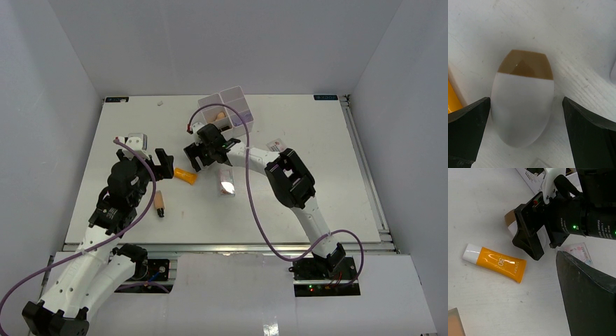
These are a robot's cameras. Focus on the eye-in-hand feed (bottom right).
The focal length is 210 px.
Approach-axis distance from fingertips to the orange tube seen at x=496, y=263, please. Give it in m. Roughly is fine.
About 0.11 meters.
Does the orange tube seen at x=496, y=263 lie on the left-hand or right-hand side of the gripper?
Left.
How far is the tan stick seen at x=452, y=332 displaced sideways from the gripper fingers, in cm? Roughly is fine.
7 centimeters to the left.
